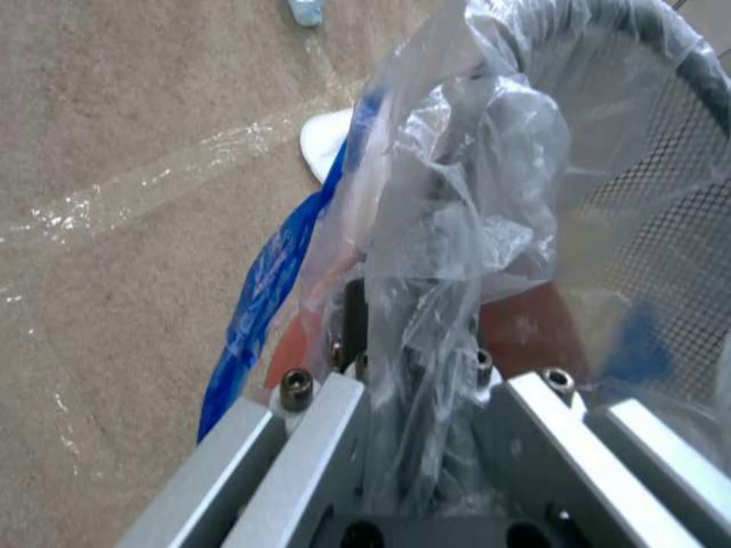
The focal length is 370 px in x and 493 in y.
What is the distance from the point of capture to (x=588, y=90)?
5.95 inches

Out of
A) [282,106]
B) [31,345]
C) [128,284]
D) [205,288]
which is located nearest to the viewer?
[31,345]

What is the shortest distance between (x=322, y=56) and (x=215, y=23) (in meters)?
0.207

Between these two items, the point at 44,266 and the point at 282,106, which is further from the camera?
the point at 282,106

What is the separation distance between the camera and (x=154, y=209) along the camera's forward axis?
427 millimetres

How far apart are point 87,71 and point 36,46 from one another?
45 millimetres

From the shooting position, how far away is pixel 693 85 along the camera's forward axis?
14.3 cm

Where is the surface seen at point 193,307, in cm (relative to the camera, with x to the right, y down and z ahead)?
(-19.7, 2.9, 41.9)

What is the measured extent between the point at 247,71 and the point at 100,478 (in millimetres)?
457

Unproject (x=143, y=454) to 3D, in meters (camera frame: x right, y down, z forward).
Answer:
(-0.213, 0.129, 0.349)

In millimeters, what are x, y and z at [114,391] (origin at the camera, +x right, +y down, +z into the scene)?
(-241, 84, 350)

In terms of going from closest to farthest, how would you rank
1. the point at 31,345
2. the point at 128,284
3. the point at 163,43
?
the point at 31,345
the point at 128,284
the point at 163,43

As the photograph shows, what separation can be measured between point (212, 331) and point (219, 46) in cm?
34.3

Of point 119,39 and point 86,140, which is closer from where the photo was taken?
point 86,140

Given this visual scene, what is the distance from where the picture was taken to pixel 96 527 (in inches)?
12.35

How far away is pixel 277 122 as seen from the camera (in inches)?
23.16

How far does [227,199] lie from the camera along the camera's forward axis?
0.490 metres

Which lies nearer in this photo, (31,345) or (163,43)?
(31,345)

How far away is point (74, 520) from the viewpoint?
0.307 m

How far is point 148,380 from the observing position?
1.215 ft

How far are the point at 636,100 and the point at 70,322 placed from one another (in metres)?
0.445

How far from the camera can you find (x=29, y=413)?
0.310 m

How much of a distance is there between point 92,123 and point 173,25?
180mm
